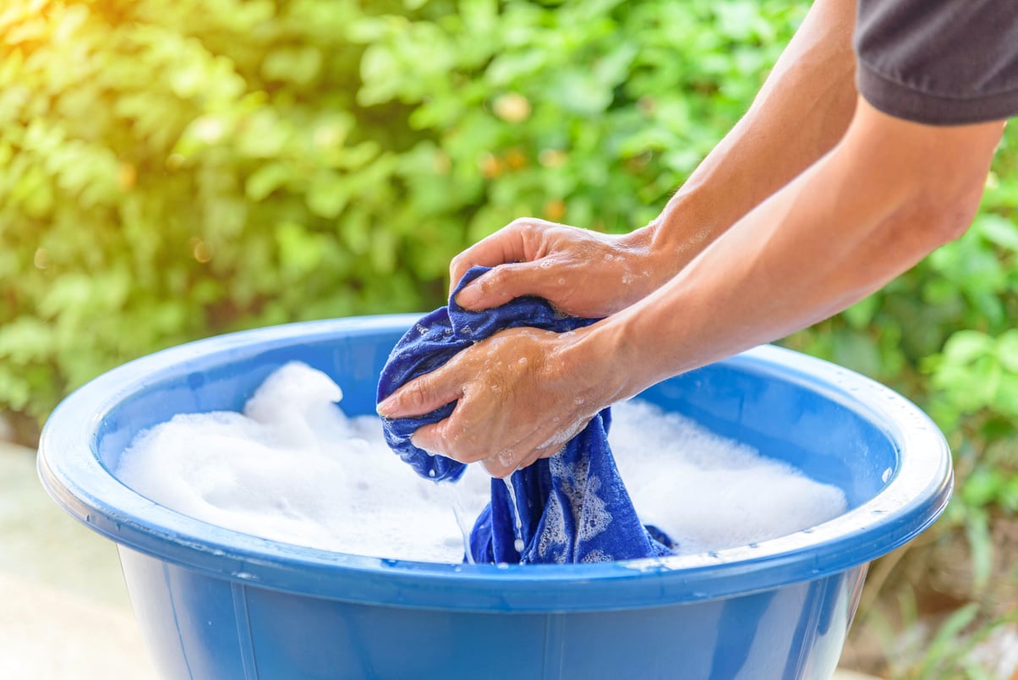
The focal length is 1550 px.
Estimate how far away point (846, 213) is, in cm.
74.0
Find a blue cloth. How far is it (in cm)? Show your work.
Position in the image: (539, 490)
Edge pixels: (420, 320), (604, 560)
Size in the image = √((604 - 420)² + (560 - 320)²) = 302 px
Actual size ≈ 19.0 cm
Distance from the camera = focal length · actual size / size in the image = 1550 · 19.0 / 302 = 97.5 cm
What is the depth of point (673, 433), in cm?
117.3
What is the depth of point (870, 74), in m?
0.717
